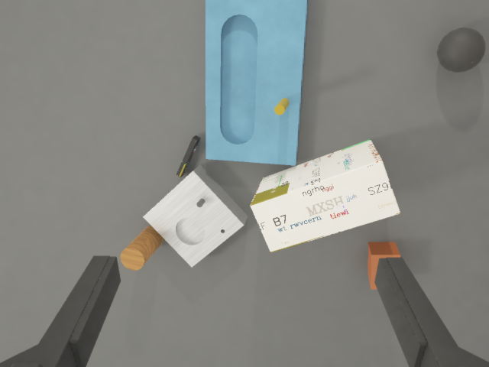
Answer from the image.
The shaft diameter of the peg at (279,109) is 1.0 cm.
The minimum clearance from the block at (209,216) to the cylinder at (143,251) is 1.2 cm.
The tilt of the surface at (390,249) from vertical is 0°.
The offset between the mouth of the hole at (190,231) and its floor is 0.7 cm.
